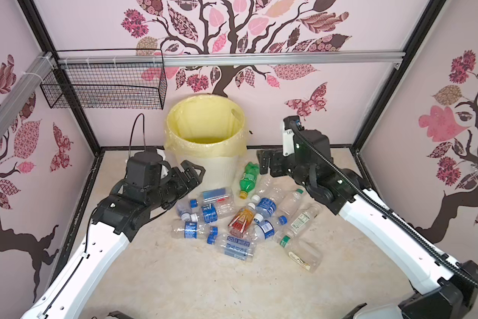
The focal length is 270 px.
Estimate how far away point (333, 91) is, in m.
1.10
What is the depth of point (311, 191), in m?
0.56
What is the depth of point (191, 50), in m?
0.94
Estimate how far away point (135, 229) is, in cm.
50.2
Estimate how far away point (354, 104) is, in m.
1.15
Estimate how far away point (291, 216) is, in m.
0.97
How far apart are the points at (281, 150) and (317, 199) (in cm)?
16.6
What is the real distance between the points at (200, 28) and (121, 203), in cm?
65.7
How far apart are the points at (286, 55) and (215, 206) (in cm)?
58.4
